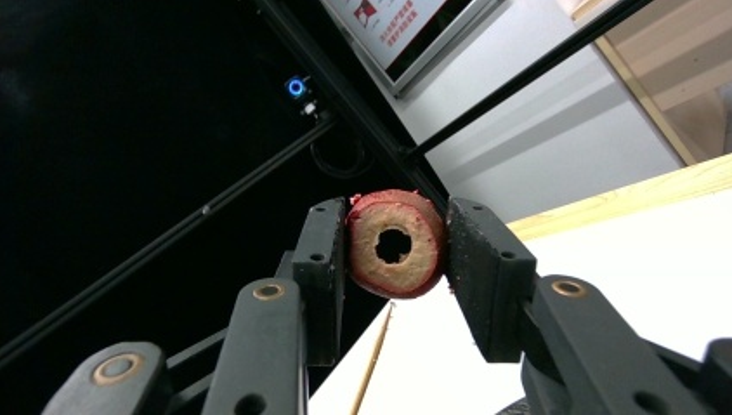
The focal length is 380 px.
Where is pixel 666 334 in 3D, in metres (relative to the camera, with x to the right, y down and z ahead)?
(0.180, 0.076, 0.225)

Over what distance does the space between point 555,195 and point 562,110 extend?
35.6 cm

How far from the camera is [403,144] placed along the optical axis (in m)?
1.64

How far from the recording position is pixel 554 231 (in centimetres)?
43.4

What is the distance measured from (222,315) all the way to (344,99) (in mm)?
906

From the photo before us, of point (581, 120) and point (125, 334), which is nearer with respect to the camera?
point (125, 334)

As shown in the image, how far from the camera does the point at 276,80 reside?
152.2cm

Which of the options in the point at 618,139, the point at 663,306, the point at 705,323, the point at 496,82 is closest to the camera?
the point at 705,323

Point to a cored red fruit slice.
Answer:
[396,243]

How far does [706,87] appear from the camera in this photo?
1101 millimetres

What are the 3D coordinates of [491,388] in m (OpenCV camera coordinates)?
(0.097, 0.139, 0.289)

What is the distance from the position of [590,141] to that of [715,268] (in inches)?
50.52

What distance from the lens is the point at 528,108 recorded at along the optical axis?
1.43 metres

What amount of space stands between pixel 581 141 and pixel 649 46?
349 mm

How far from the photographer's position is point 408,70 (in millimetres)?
1636

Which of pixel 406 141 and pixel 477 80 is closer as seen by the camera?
pixel 477 80

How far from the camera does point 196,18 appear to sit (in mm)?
1406

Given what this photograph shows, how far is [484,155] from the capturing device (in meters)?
1.66
